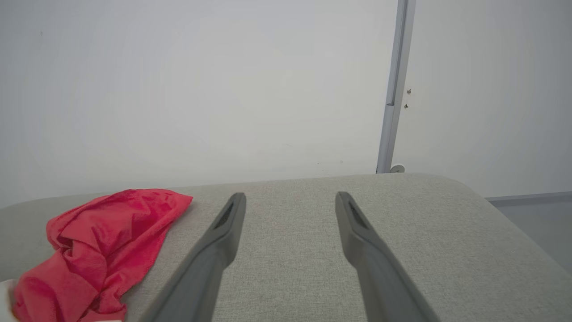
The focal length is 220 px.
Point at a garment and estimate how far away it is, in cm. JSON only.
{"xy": [106, 236], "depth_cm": 27.5}
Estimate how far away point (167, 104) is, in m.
0.541
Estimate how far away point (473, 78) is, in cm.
58.6
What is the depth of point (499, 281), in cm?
24.3
